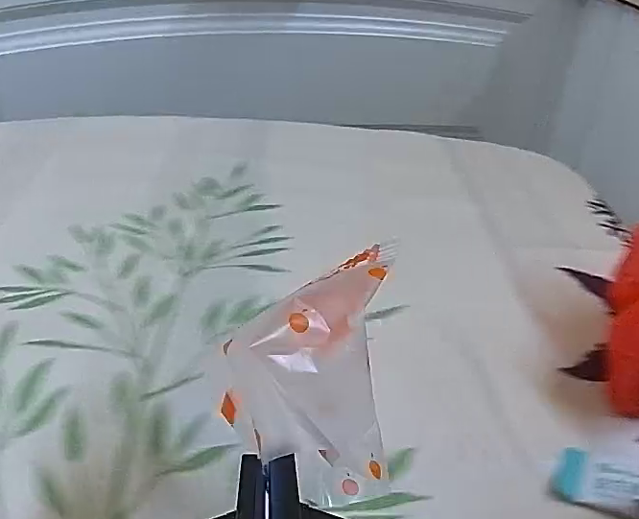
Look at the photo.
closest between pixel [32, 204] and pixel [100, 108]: pixel [32, 204]
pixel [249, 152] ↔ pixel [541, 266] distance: 7.4 inches
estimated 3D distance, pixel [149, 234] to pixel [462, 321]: 6.0 inches
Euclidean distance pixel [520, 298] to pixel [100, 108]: 19.3 inches
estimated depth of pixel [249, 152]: 14.4 inches
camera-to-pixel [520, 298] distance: 10.5 inches
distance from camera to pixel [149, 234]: 11.0 inches
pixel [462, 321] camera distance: 9.7 inches
